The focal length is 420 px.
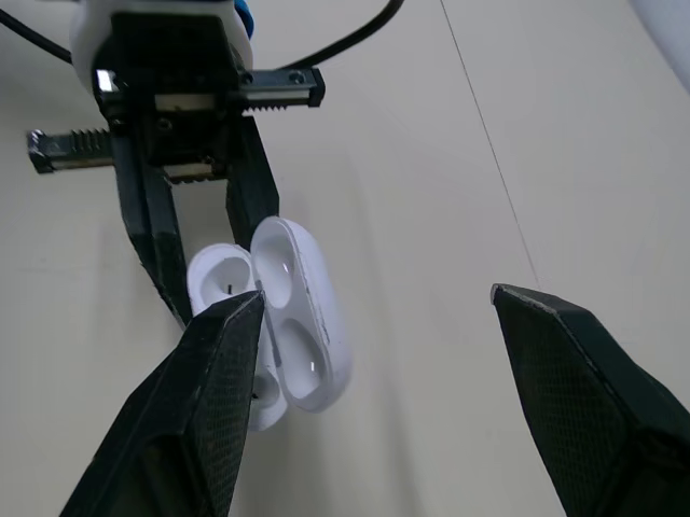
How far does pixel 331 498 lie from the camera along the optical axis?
19.1cm

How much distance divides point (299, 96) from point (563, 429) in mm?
137

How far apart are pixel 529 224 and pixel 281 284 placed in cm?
26.1

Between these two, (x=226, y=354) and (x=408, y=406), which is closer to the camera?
(x=226, y=354)

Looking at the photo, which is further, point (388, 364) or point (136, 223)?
point (388, 364)

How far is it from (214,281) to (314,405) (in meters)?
0.049

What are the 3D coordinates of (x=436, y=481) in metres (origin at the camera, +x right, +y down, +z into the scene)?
(0.045, 0.110, 0.209)

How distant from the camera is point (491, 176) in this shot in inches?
13.09

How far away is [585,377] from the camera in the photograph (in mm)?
65

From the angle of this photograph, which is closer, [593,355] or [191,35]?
[593,355]

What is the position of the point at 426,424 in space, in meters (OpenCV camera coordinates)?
(0.042, 0.086, 0.220)

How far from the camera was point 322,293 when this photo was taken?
0.319 ft

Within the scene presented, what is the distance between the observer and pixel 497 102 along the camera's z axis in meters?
0.382

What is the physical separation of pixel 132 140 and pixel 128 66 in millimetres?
24

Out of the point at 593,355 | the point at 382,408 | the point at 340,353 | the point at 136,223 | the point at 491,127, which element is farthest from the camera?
the point at 491,127

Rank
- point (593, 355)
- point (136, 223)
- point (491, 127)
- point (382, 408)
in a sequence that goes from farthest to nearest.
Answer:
point (491, 127), point (382, 408), point (136, 223), point (593, 355)

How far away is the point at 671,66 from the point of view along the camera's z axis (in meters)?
0.554

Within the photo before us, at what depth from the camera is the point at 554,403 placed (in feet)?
0.242

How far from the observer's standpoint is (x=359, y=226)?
0.872 ft

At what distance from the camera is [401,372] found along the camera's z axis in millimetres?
231

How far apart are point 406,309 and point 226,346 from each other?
183 mm

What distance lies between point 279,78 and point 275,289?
8.5 cm

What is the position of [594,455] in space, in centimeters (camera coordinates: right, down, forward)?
(3.8, 3.0, 6.3)
